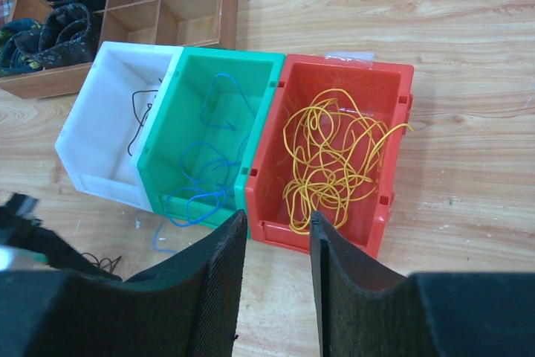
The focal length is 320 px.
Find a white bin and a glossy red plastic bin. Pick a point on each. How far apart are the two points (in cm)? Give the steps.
White bin: pixel (131, 66), depth ≈ 40.7 cm
Glossy red plastic bin: pixel (377, 82), depth ≈ 29.8 cm
Offset across the image ≈ 29.0 cm
Depth offset = 40.7 - 29.8 = 10.9 cm
Straight-line distance = √(offset across the image² + depth offset²) = √(29.0² + 10.9²) = 31.0 cm
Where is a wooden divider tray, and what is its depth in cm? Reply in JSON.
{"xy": [177, 22], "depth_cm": 45.8}
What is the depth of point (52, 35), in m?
0.436
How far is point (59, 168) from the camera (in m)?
0.452
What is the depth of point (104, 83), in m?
0.388
